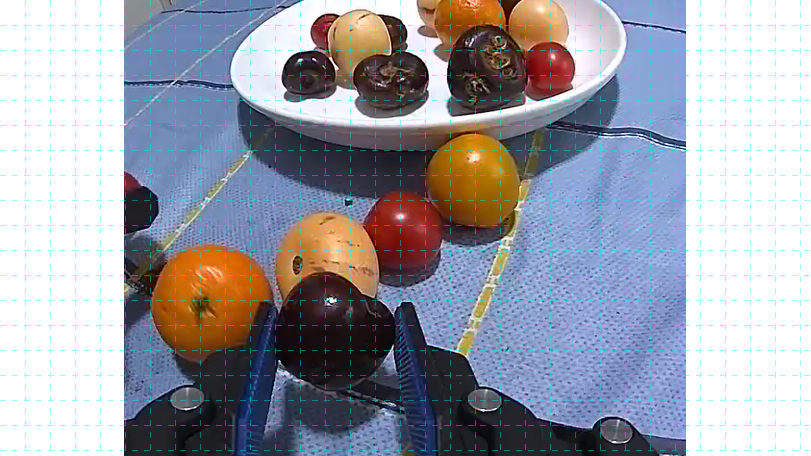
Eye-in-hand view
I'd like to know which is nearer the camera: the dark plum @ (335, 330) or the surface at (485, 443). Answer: The surface at (485, 443).
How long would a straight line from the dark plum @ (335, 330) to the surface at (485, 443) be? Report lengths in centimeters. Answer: 4.9 centimeters.
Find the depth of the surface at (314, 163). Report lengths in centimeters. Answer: 23.4 centimeters.
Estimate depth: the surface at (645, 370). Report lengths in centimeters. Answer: 13.5 centimeters.
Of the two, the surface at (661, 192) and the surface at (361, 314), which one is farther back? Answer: The surface at (661, 192).
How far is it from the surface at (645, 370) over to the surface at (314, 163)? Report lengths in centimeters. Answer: 18.7 centimeters.
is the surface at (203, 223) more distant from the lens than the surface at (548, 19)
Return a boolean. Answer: False
